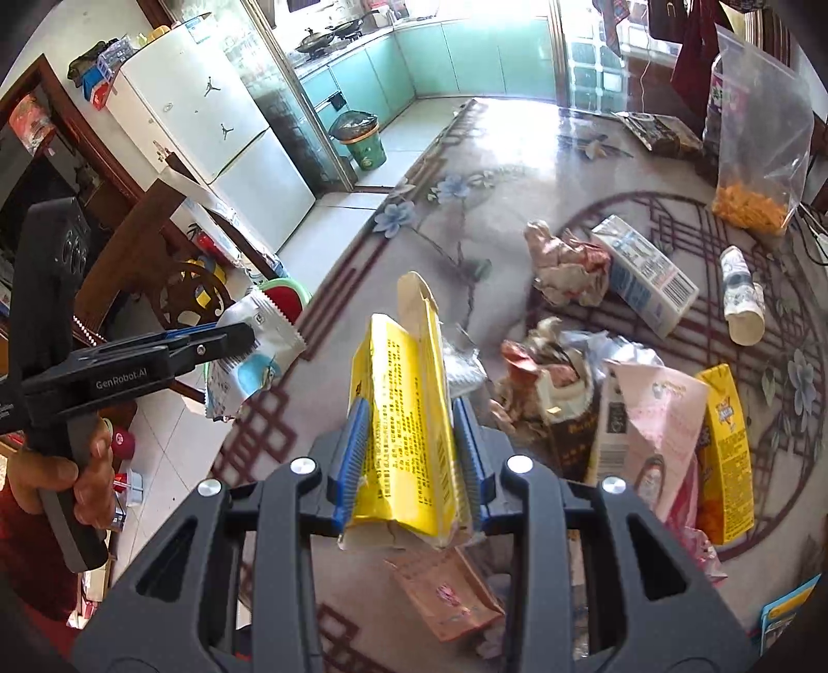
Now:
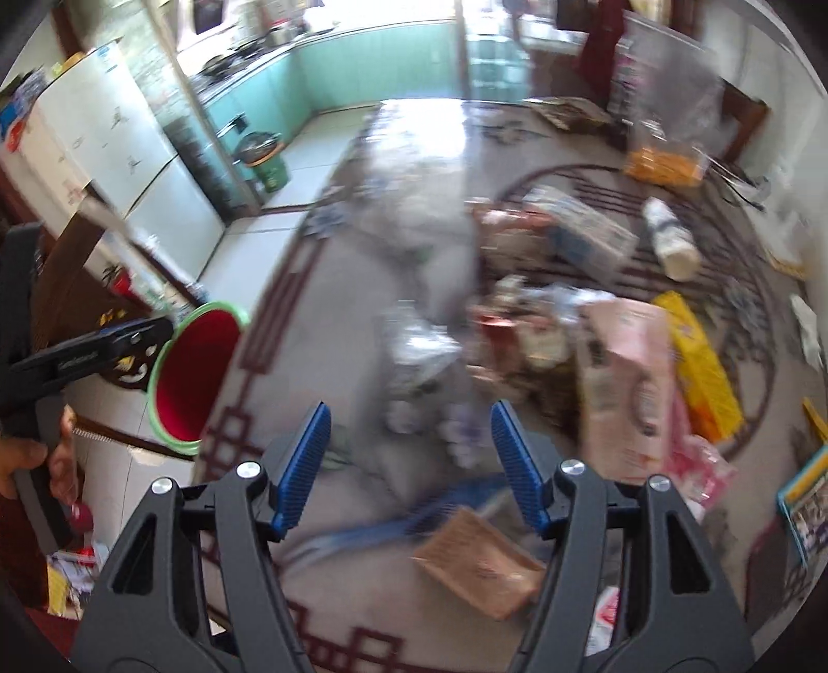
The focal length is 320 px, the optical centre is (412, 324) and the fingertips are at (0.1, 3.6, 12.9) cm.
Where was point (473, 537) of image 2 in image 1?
[443, 560]
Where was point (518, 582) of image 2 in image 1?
[471, 614]
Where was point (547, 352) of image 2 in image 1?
[562, 407]
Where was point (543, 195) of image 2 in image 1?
[609, 226]
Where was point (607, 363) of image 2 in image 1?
[625, 431]
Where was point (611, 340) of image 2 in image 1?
[633, 411]
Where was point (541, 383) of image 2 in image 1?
[549, 436]
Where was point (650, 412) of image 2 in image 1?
[652, 498]
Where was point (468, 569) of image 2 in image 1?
[430, 587]
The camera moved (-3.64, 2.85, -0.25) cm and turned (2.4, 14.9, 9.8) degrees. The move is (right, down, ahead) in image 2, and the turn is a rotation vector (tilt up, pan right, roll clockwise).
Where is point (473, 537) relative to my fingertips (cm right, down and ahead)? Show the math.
Same point in image 1: (443, 560)
Lens distortion: too large to triangulate
Estimated depth ≈ 18.2 cm
Right of the camera ≈ 4.2 cm
Down from the camera ≈ 14.7 cm
From the fingertips = (right, down, depth) - fingertips = (4.2, 14.7, 18.2) - (0.1, 3.6, 12.9) = (4.1, 11.1, 5.3) cm
Between the fingers? no
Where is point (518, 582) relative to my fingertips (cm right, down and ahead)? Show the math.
Same point in image 1: (471, 614)
Lens distortion: too large to triangulate
Estimated depth ≈ 15.8 cm
Right of the camera ≈ 7.3 cm
Down from the camera ≈ 17.8 cm
From the fingertips = (right, down, depth) - fingertips = (7.3, 17.8, 15.8) - (0.1, 3.6, 12.9) = (7.2, 14.2, 2.9) cm
Between the fingers? no
